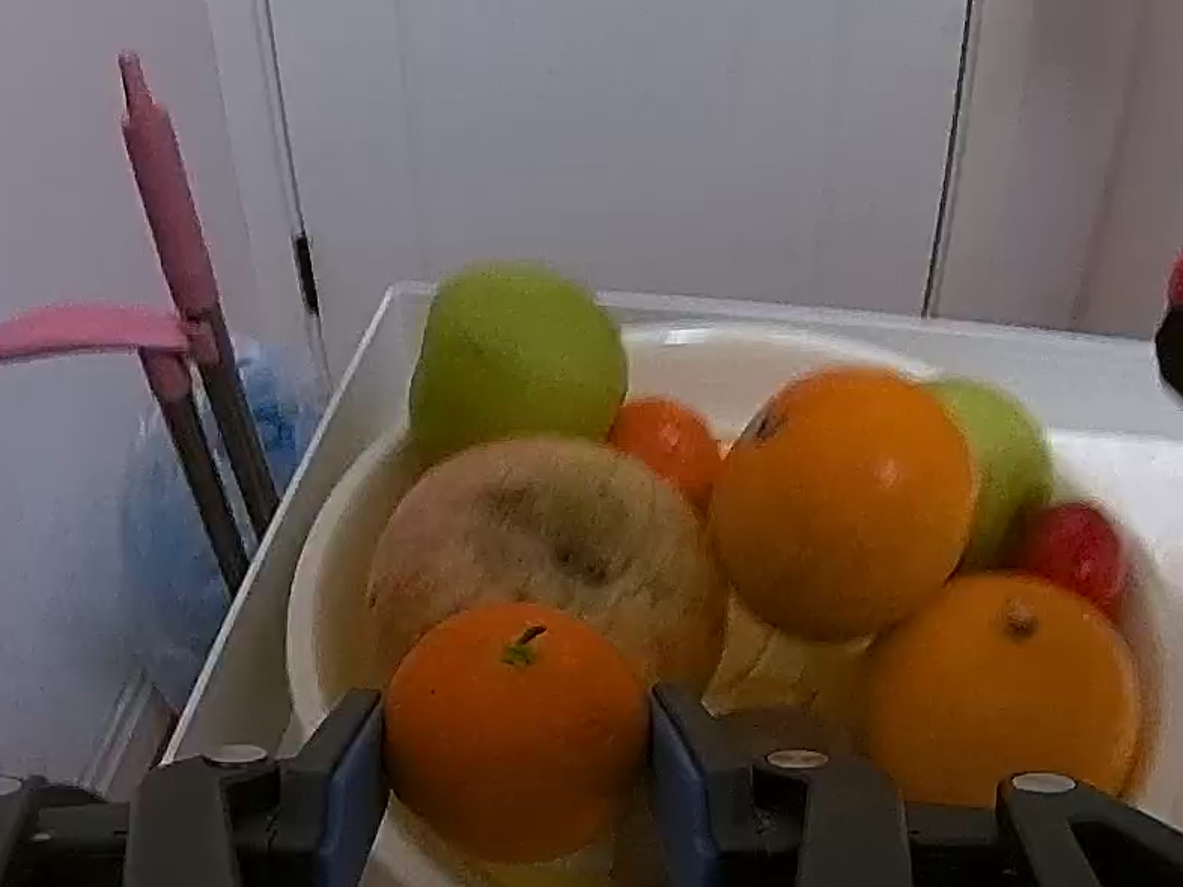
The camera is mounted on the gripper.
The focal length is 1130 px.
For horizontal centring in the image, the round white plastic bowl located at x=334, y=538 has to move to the right.
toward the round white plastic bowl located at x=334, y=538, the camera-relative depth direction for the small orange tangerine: farther
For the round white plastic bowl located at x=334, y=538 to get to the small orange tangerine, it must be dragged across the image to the right.
